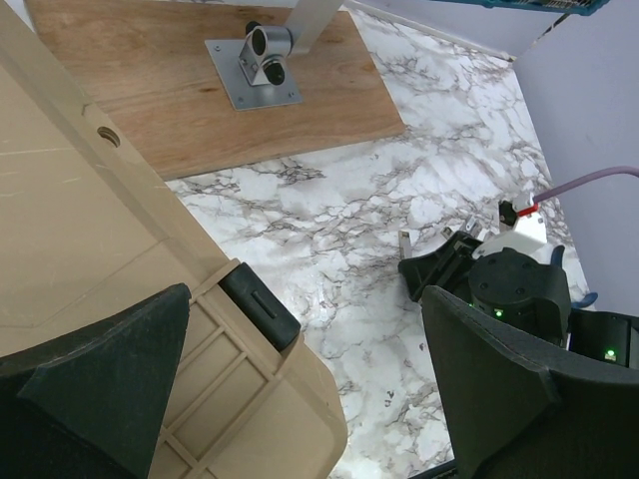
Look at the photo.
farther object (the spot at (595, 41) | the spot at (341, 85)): The spot at (595, 41).
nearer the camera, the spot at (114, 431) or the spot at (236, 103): The spot at (114, 431).
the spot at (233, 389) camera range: 17.7 cm.
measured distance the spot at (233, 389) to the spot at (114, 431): 8.4 cm.
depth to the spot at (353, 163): 55.3 cm.
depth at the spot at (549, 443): 6.8 cm.
